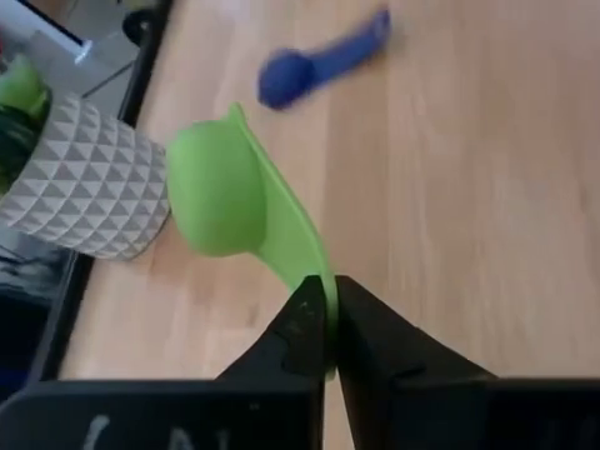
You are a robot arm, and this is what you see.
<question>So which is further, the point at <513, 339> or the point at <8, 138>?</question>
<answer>The point at <8, 138>.</answer>
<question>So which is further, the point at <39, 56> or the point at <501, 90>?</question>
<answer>The point at <39, 56>.</answer>
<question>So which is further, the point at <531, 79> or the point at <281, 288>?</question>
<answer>The point at <281, 288>.</answer>
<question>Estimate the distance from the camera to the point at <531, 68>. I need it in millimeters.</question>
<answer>218 millimeters.</answer>
